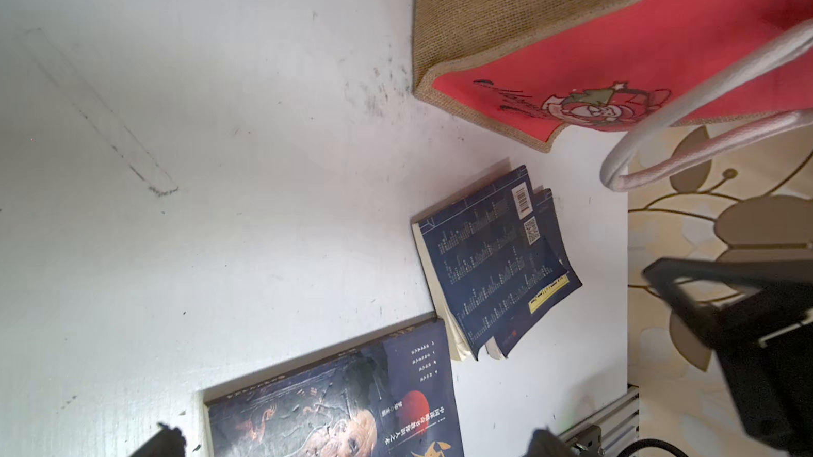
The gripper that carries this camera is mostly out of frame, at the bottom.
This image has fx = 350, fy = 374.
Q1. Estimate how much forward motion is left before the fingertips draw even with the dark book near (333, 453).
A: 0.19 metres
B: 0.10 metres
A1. B

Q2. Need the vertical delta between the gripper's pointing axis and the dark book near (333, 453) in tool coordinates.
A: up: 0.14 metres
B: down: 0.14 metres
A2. B

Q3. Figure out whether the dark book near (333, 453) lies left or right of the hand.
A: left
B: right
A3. A

